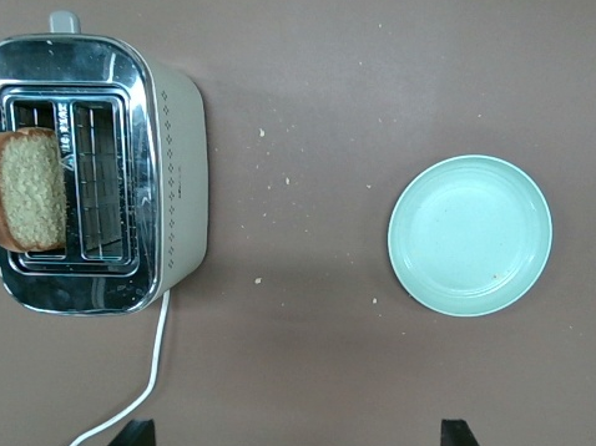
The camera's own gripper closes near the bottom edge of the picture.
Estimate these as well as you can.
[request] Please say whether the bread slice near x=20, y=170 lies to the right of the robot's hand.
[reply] No.
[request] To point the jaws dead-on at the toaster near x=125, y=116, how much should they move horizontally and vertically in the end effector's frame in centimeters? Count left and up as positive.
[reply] (+16.4, +15.1)
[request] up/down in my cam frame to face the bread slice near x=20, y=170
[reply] up
